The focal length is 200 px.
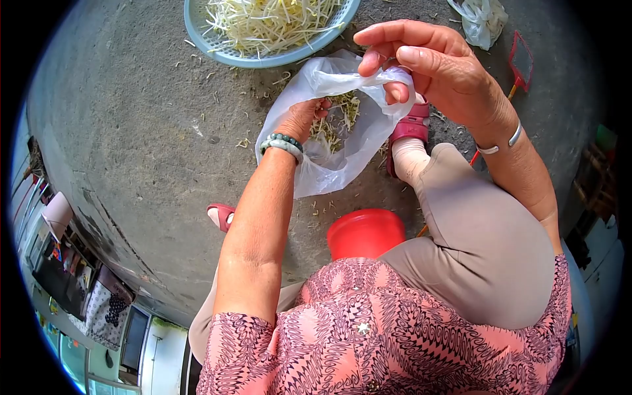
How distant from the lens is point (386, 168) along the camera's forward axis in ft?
1.610

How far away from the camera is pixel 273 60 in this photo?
24.5 centimetres

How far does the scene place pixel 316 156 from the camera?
45.5cm

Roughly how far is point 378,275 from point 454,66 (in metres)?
0.295

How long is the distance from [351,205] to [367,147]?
315 millimetres

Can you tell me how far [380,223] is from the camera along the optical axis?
54.2 centimetres

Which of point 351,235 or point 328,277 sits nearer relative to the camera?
point 328,277

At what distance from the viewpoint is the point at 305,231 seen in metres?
0.644

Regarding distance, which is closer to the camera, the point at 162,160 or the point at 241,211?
the point at 241,211

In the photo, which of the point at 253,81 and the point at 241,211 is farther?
the point at 253,81

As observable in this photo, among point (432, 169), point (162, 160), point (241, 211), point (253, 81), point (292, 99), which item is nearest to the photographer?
point (241, 211)

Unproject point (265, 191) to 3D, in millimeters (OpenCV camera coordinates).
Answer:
(-73, -3, 254)

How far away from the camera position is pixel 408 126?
1.219ft

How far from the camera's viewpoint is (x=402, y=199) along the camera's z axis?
554 mm

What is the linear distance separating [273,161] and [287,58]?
0.515 ft

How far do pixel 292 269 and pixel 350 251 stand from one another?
1.327ft

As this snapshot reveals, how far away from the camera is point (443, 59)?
10.0 cm

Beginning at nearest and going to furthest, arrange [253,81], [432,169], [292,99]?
[292,99] < [432,169] < [253,81]

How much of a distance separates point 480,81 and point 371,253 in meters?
0.474

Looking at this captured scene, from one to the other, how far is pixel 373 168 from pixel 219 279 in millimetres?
423

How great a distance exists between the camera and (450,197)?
0.703 feet

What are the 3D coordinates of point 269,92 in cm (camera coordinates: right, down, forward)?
(-10.9, -21.0, 37.3)

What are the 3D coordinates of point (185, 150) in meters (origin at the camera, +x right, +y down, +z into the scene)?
(-0.378, -0.117, 0.456)
